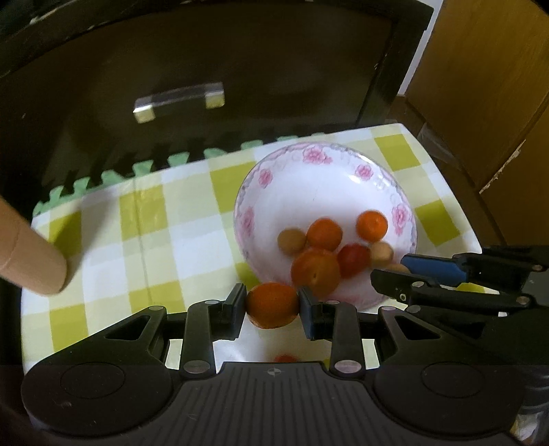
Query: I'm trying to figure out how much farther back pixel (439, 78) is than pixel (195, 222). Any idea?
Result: Approximately 30.9 centimetres
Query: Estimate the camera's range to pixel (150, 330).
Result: Approximately 7.5 centimetres
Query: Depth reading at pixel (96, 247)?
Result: Approximately 23.0 centimetres
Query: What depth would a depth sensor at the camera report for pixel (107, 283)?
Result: Approximately 21.7 centimetres
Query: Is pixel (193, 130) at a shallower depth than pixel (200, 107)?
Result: No
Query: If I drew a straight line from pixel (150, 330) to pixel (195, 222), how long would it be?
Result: Approximately 18.9 centimetres
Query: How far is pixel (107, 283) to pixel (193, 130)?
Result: Approximately 19.1 centimetres
